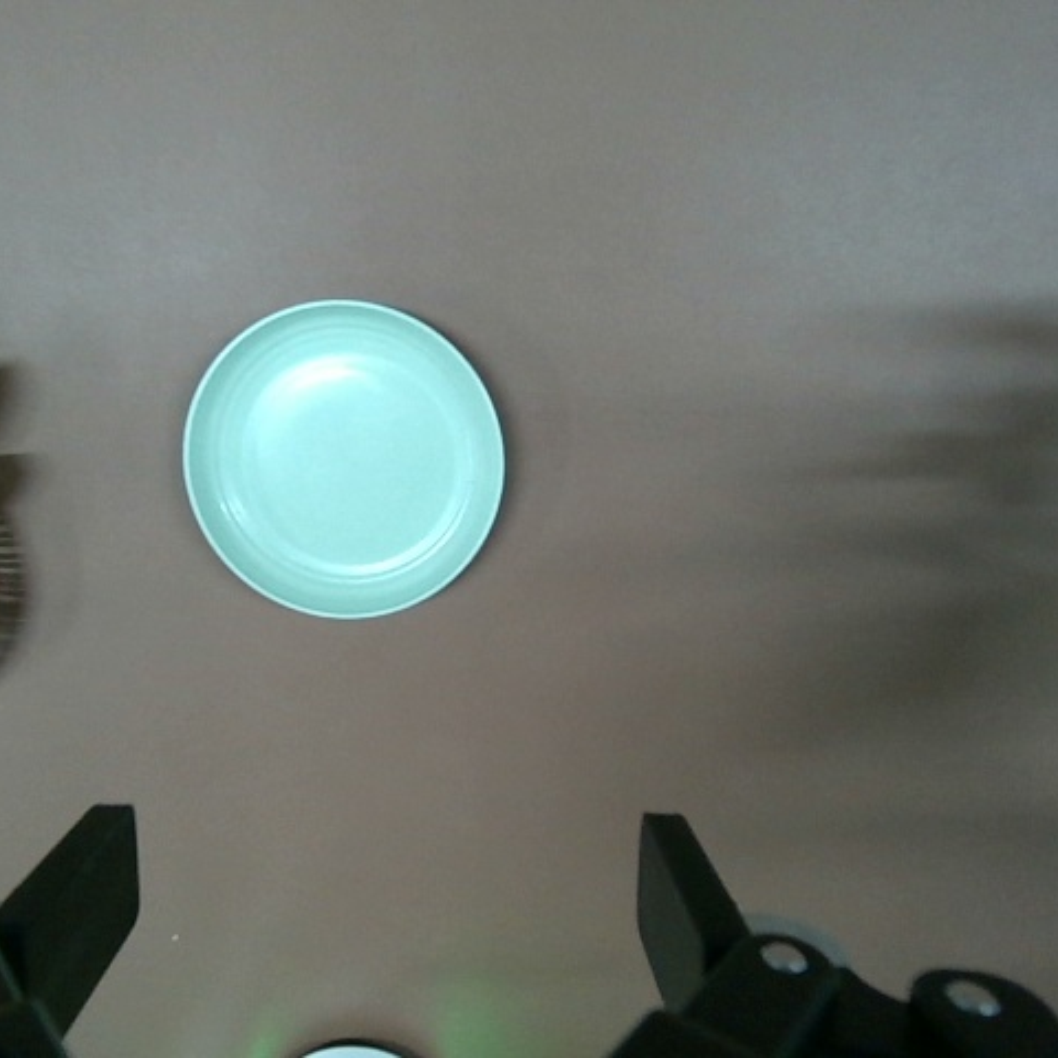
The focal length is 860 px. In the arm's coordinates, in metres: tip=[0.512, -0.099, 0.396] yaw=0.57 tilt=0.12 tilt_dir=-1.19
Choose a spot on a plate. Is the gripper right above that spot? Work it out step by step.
Plate: pixel (340, 446)
Where the gripper would land: (441, 507)
Offset right in the picture ≈ -0.063 m
Offset up in the picture ≈ 0.040 m
Picture right, in the arm's axes = (cos(yaw), sin(yaw)) = (cos(0.57), sin(0.57)) = (0.842, 0.540)
Picture up, in the arm's axes = (-sin(yaw), cos(yaw)) = (-0.540, 0.842)
Move = offset right × picture right + offset up × picture up = -0.063 × (0.842, 0.540) + 0.040 × (-0.540, 0.842) = (-0.075, 0.000) m
New position = tip + move = (0.512, -0.099) + (-0.075, 0.000) = (0.437, -0.099) m
Distance to move = √((-0.075)² + 0.000²) = 0.075 m
Lined up (within 0.02 m)? 0.075 ≥ 0.02, so no
